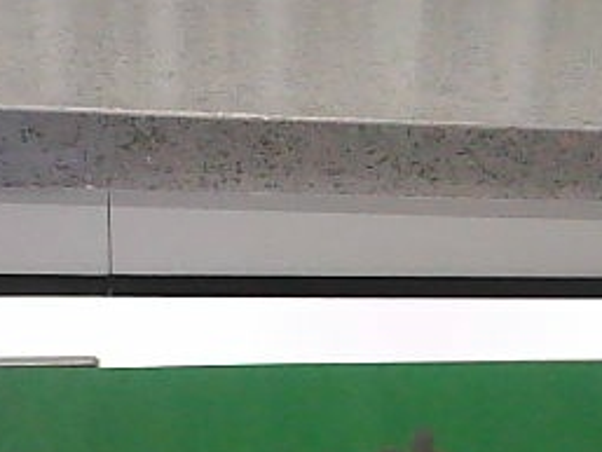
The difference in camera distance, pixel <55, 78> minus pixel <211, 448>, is 0.228 m.
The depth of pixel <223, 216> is 0.566 m.
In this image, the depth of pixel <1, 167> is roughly 0.532 m.
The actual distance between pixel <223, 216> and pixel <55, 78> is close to 0.103 m.
